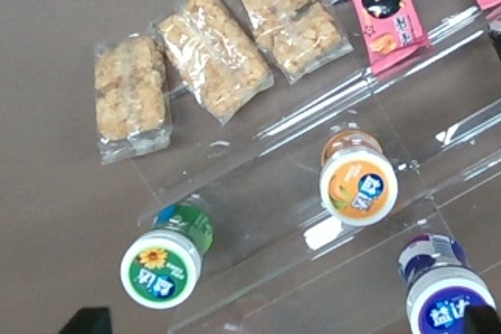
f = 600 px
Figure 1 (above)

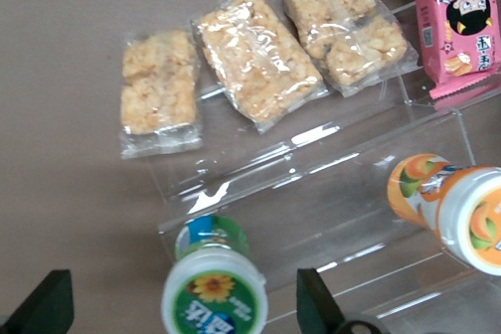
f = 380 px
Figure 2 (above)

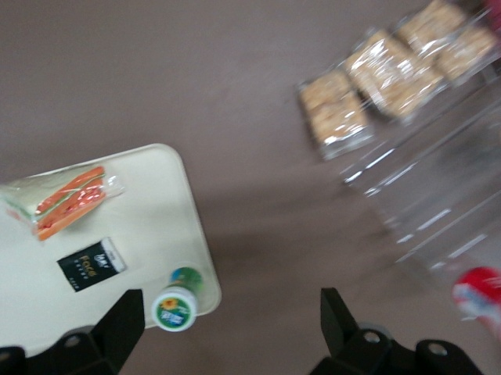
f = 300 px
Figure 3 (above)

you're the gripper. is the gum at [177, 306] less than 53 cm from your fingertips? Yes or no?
Yes.
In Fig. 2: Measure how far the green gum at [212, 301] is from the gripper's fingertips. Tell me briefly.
Something like 5.1 cm.
